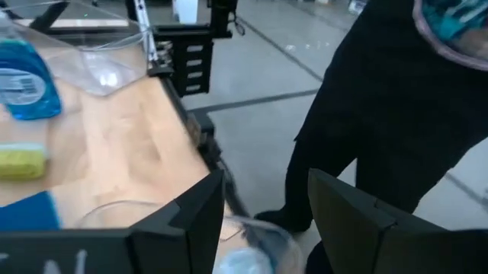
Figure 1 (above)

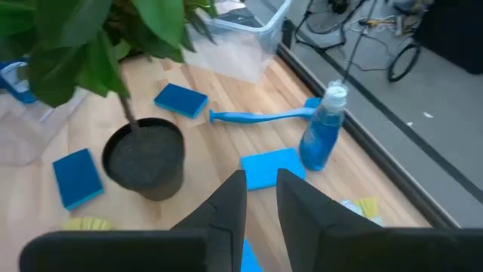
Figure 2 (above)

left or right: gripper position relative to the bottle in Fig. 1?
right
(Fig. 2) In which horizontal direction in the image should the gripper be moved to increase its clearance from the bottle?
left
